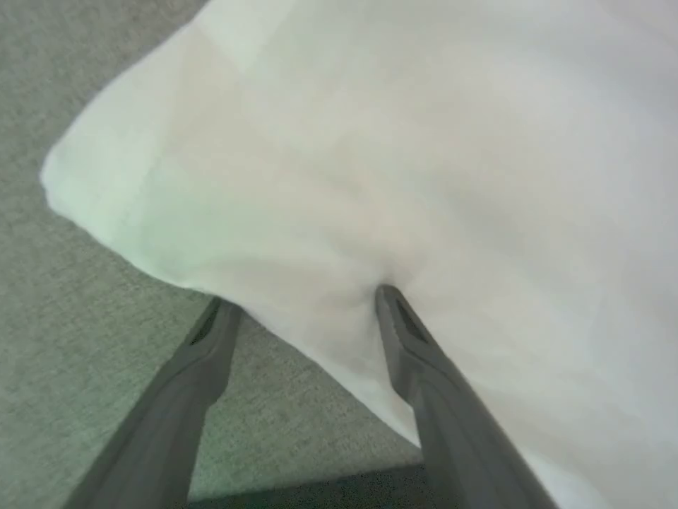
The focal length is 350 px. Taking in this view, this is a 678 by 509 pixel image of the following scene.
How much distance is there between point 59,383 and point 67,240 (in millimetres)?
38

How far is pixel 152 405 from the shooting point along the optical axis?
0.207ft

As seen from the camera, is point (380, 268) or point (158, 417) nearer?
point (158, 417)

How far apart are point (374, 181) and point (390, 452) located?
78 millimetres

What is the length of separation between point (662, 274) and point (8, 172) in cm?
19.6

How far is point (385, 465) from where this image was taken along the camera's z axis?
102 millimetres

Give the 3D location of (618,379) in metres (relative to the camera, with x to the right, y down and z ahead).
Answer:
(0.089, 0.040, 0.114)

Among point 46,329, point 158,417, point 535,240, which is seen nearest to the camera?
point 158,417

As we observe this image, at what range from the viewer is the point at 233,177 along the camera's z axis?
0.297 feet

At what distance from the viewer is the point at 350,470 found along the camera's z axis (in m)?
0.100

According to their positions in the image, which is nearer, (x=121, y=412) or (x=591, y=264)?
(x=121, y=412)

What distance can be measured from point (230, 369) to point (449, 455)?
5.2cm

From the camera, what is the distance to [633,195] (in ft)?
0.364

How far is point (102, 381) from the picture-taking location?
89 mm

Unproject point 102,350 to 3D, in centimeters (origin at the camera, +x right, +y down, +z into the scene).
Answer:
(-6.3, 2.6, 8.9)

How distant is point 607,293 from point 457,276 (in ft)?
0.167

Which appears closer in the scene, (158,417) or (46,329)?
(158,417)

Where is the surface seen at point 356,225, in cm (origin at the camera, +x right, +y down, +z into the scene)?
(0.4, -0.8, 9.7)

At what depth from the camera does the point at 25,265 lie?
0.086 metres

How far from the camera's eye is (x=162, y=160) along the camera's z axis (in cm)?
8.7

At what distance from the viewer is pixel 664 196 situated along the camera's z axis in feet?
0.369

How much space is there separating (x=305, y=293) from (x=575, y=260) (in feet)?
0.275

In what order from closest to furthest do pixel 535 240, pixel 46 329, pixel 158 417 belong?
1. pixel 158 417
2. pixel 46 329
3. pixel 535 240
